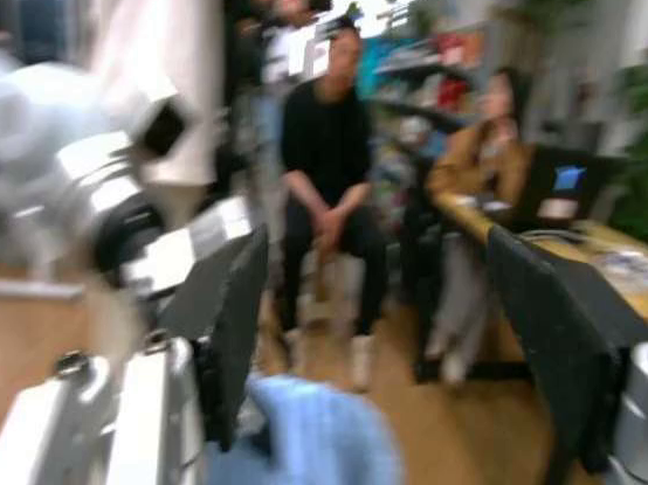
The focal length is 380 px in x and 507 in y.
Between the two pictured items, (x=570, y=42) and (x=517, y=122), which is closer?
(x=517, y=122)

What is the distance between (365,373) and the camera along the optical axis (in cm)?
180.7

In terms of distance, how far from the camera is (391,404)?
5.960 feet

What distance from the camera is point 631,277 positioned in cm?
100.1

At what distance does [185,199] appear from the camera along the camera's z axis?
2.748 ft

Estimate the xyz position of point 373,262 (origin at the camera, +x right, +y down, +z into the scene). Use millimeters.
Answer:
(224, 69, 1709)

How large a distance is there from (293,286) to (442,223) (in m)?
0.73

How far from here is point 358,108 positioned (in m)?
1.75

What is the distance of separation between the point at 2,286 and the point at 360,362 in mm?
2065

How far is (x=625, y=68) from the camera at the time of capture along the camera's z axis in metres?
2.15

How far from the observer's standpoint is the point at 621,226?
2.10m

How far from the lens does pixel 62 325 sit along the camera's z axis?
204.4cm

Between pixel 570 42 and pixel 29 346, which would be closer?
pixel 29 346

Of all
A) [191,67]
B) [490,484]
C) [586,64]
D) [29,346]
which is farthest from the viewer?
[586,64]

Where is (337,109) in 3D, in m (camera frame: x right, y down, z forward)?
(0.060, -0.452, 1.721)

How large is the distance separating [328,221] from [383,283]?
32.8 centimetres

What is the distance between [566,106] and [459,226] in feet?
4.78

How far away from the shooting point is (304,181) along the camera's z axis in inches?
70.99

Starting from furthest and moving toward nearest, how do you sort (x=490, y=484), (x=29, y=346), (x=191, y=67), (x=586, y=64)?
(x=586, y=64) > (x=29, y=346) > (x=490, y=484) > (x=191, y=67)

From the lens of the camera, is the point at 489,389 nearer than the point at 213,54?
No

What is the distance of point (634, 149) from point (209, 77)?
2.37 meters

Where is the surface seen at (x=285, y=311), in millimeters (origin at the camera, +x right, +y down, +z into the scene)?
(-178, 242, 1770)

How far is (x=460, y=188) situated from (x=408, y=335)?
0.86m
